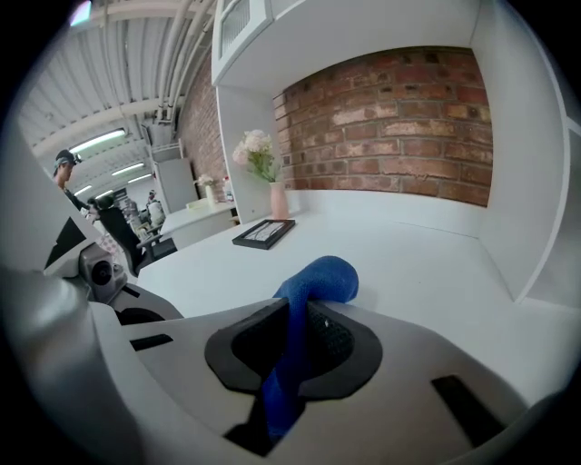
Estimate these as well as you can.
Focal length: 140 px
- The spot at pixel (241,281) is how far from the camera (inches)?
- That's 8.0 inches.
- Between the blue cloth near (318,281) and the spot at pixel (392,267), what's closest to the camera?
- The blue cloth near (318,281) is closer to the camera.
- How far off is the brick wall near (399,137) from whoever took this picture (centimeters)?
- It's roughly 29.7 centimeters from the lens.
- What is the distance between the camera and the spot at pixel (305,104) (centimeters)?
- Approximately 42.9 centimeters.
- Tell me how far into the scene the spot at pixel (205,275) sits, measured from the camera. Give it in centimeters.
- 22.5 centimeters from the camera.
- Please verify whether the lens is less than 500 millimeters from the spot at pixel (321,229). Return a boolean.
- true
